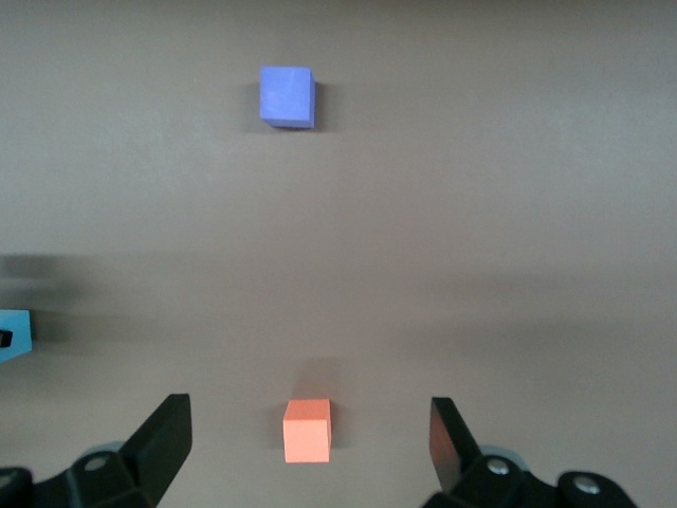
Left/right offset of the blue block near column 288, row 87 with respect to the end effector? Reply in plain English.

The lateral offset of the blue block near column 288, row 87 from the gripper fingertips is 0.049 metres left.

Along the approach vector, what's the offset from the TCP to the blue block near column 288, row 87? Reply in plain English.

Along where the gripper points, the separation between its tips and the blue block near column 288, row 87 is 0.350 metres.

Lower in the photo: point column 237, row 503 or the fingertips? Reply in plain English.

In the photo, point column 237, row 503 appears lower than the fingertips.

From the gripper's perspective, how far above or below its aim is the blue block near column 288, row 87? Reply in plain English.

The up/down move of the end effector in its own frame that lines it up with the blue block near column 288, row 87 is 0.221 metres up.

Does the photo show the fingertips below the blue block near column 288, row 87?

Yes.

